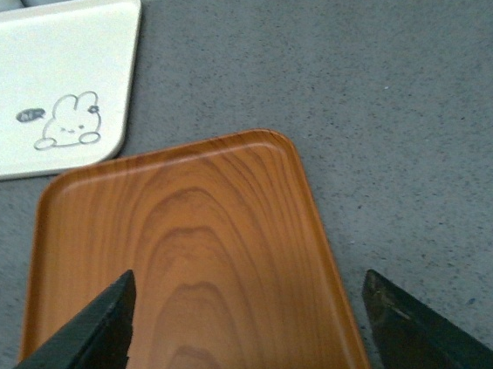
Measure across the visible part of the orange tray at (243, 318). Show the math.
Actual span ≈ 22.4 cm
Edges: (31, 268), (336, 268)
Span in the image = 336 − 31 = 305 px
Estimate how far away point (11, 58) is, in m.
0.421
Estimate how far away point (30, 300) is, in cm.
25.3
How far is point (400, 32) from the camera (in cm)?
34.5
